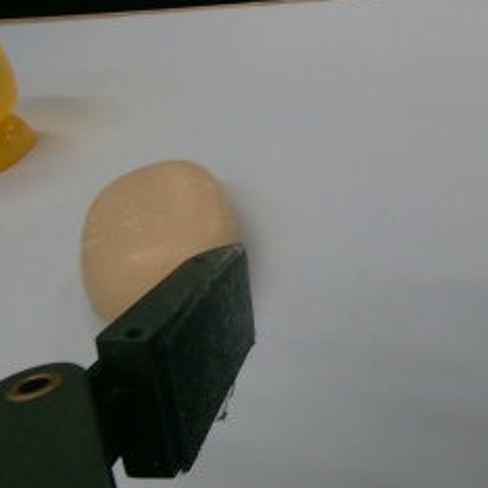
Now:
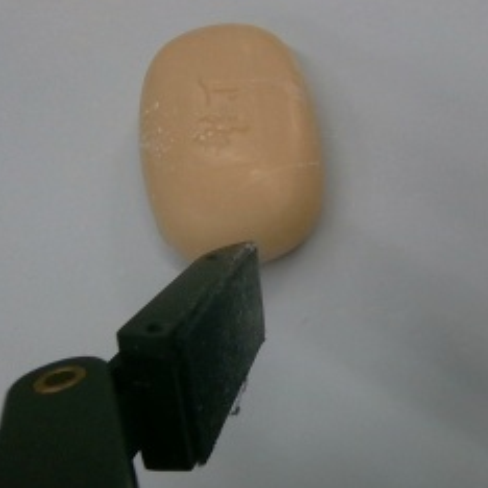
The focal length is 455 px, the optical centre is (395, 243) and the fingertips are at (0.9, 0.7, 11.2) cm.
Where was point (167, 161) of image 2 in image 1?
[100, 248]
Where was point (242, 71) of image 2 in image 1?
[165, 180]
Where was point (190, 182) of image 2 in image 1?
[117, 257]
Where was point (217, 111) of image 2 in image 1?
[143, 206]
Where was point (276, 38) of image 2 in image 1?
[194, 163]
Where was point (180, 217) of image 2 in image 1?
[107, 286]
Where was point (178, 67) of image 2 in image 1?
[114, 191]
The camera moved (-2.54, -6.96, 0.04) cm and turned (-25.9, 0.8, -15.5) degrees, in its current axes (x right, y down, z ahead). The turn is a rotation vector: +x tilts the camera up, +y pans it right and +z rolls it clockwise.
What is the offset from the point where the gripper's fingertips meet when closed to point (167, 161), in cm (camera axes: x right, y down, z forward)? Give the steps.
Same point in image 1: (100, 248)
Lens distortion: small
With the camera's turn undone = (100, 248) rotated by (25.9, -0.8, 15.5) degrees = (86, -70)
Parallax in y = -70 − 161 = -231 px
Pixels from centre = -70 − 243 = -313 px
Depth = (focal length × move down − pixels from centre × move ahead) ÷ parallax = (455 × (-6.96) − (-313) × 0.04) ÷ (-231) = (-3166.8 − (-12.52)) ÷ (-231) = -3154.28 ÷ (-231) = 13.7 cm
Right of the camera = (x − centre x) × depth ÷ focal length = (167 − 395) × 13.7 ÷ 455 = -6.9 cm
Down from the camera = (y − centre y) × depth ÷ focal length = (161 − 243) × 13.7 ÷ 455 = -2.5 cm
From the fingertips = (right, down, depth) − fingertips = (-6.9, -2.5, 13.7) − (0.9, 0.7, 11.2) = (-7.8, -3.2, 2.5) cm
Between the fingers? no
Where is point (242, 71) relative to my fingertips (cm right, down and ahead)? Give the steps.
Same point in image 1: (165, 180)
Lens distortion: small
With the camera's turn undone = (165, 180) rotated by (25.9, -0.8, 15.5) degrees = (166, -143)
Parallax in y = -143 − 71 = -214 px
Pixels from centre = -143 − 243 = -386 px
Depth = (focal length × move down − pixels from centre × move ahead) ÷ parallax = (455 × (-6.96) − (-386) × 0.04) ÷ (-214) = (-3166.8 − (-15.44)) ÷ (-214) = -3151.36 ÷ (-214) = 14.7 cm
Right of the camera = (x − centre x) × depth ÷ focal length = (242 − 395) × 14.7 ÷ 455 = -4.9 cm
Down from the camera = (y − centre y) × depth ÷ focal length = (71 − 243) × 14.7 ÷ 455 = -5.6 cm
From the fingertips = (right, down, depth) − fingertips = (-4.9, -5.6, 14.7) − (0.9, 0.7, 11.2) = (-5.8, -6.3, 3.5) cm
Between the fingers? no
